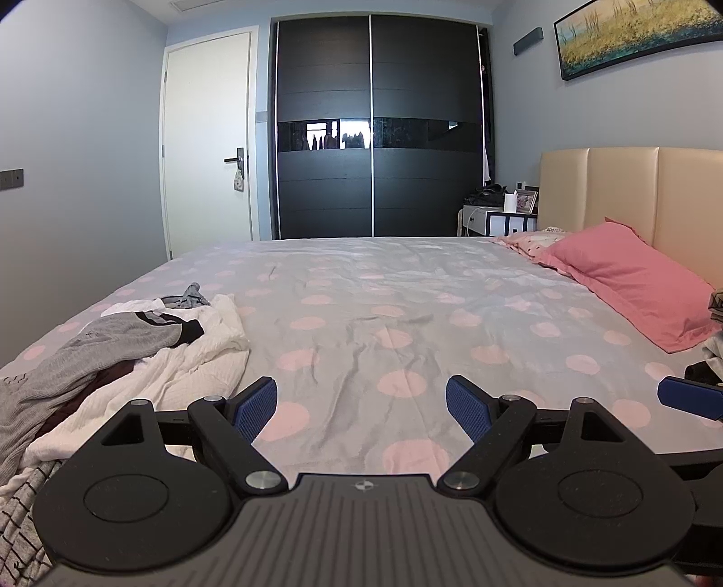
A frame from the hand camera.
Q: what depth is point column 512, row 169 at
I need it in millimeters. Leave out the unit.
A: 2202
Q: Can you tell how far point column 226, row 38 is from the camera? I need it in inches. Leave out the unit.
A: 76.4
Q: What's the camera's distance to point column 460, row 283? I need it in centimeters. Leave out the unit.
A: 94.4
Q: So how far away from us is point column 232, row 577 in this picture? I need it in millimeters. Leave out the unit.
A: 35
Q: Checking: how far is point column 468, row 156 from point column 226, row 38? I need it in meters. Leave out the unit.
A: 2.227
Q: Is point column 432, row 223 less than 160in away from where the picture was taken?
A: Yes
